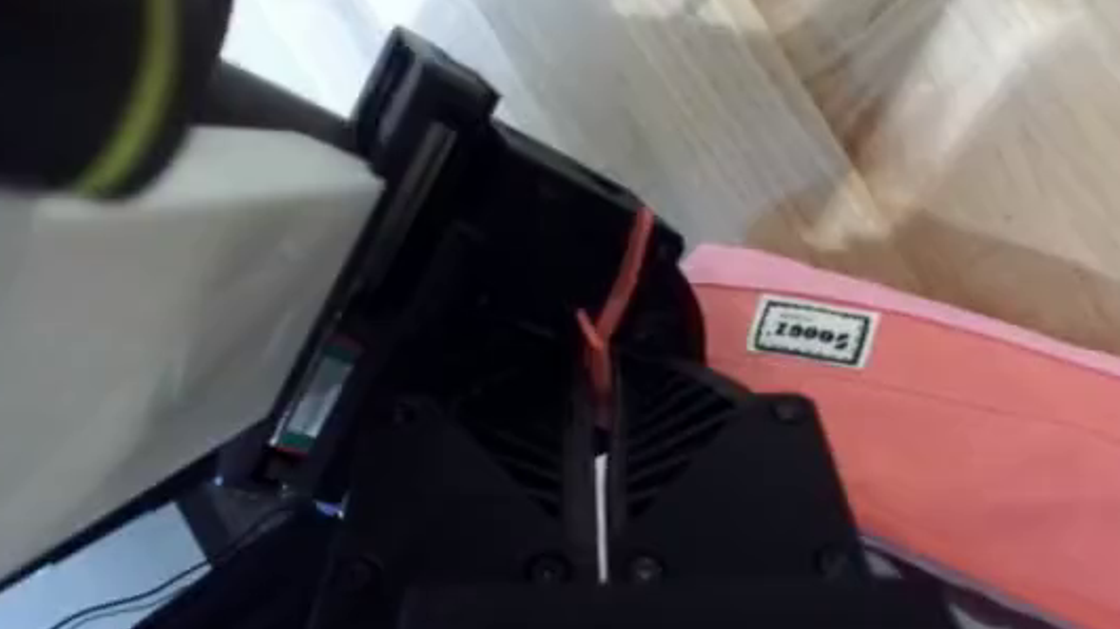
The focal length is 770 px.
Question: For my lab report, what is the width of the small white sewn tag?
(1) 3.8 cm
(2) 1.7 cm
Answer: (2) 1.7 cm

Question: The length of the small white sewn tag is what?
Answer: 3.5 cm

